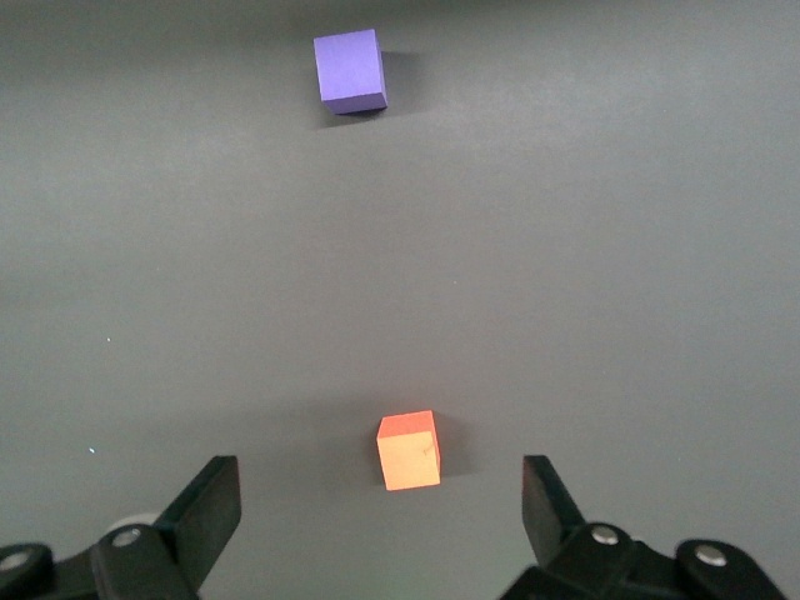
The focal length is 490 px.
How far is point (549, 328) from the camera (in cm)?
55.6
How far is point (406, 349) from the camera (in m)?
0.57
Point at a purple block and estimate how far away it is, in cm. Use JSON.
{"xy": [348, 70], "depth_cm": 47.1}
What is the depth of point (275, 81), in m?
0.53
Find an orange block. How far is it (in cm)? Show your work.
Position in the image: (409, 450)
Endpoints: (403, 413), (414, 487)
Apparent size = √((414 − 403)² + (487 − 413)²) = 75 px
Real size ≈ 8.4 cm
Distance from the camera = focal length × real size ÷ apparent size = 490 × 8.4 ÷ 75 = 54.9 cm
